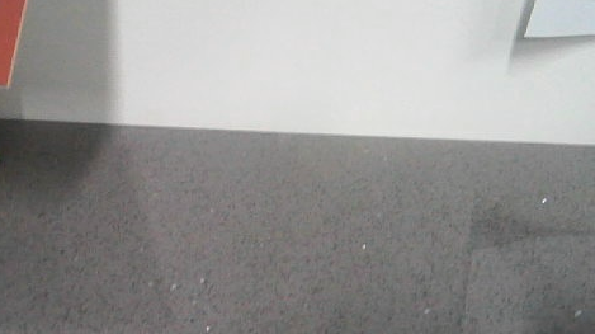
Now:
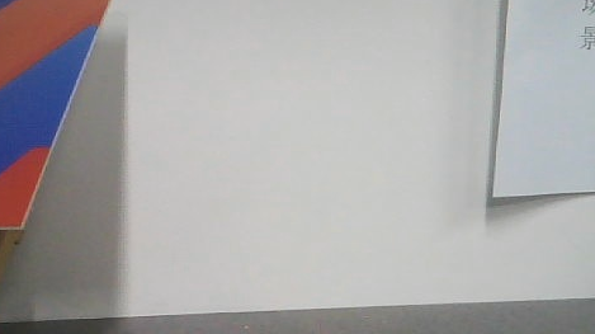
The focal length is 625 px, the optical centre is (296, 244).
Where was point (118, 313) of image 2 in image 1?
[112, 119]
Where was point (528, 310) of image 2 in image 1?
[531, 158]
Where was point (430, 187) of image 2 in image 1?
[456, 11]
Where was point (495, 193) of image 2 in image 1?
[528, 33]
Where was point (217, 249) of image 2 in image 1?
[216, 61]
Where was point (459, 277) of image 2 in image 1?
[469, 112]
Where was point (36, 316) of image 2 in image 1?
[25, 114]
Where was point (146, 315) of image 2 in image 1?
[141, 124]
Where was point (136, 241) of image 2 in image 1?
[128, 45]
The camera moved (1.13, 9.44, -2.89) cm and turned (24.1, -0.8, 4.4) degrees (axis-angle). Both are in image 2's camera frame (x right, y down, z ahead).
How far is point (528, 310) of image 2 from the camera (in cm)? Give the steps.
Match in image 1: (531, 158)
Lens distortion: small
Corrected for the turn = (531, 158) rotated by (-24.1, 0.8, -4.4) degrees = (550, 407)
Shift in y = 407 - 310 = 97 px
Pixels from centre = 407 - 244 = 163 px
Depth = (focal length * move down - pixels from centre * move ahead) / shift = (625 * 9.44 - 163 * (-2.89)) / 97 = (5900 - (-471.07)) / 97 = 6371.07 / 97 = 65.7 cm
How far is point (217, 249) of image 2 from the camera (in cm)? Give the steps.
Match in image 1: (216, 61)
Lens distortion: small
Corrected for the turn = (216, 61) rotated by (-24.1, 0.8, -4.4) degrees = (224, 335)
Shift in y = 335 - 249 = 86 px
Pixels from centre = 335 - 244 = 91 px
Depth = (focal length * move down - pixels from centre * move ahead) / shift = (625 * 9.44 - 91 * (-2.89)) / 86 = (5900 - (-262.99)) / 86 = 6162.99 / 86 = 71.7 cm
